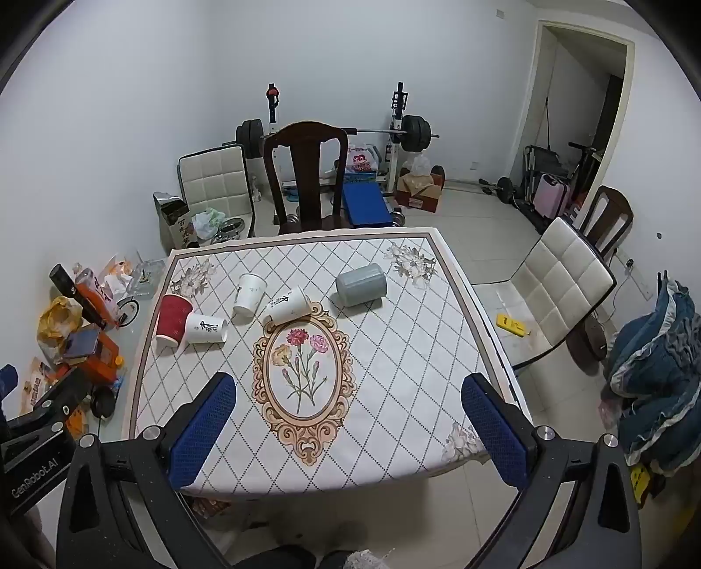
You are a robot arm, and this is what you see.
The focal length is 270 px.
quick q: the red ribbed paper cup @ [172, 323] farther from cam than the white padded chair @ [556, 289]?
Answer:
No
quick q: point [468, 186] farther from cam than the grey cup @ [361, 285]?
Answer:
Yes
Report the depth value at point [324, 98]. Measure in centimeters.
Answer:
About 183.0 centimeters
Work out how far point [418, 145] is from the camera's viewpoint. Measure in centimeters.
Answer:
About 188.1 centimeters
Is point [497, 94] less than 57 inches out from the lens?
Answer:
No
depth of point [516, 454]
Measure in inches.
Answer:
About 2.5 inches
